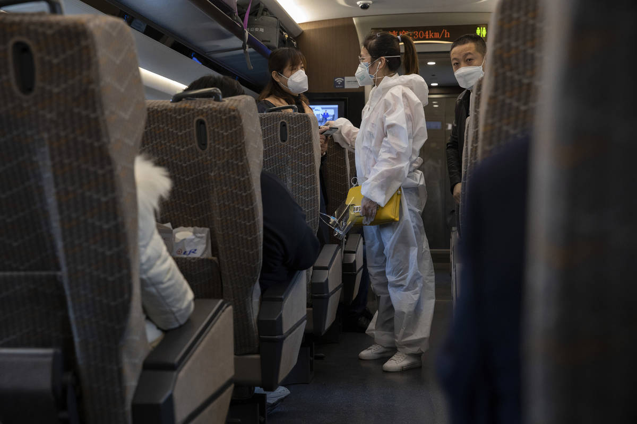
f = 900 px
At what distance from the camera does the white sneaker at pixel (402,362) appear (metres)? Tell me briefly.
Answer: About 4.52 m from the camera.
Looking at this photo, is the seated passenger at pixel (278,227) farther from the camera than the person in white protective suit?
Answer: no
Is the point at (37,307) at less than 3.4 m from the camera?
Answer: yes
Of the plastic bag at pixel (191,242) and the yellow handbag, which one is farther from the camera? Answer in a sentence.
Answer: My answer is the yellow handbag.
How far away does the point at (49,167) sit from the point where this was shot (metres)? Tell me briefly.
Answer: Around 2.48 m.
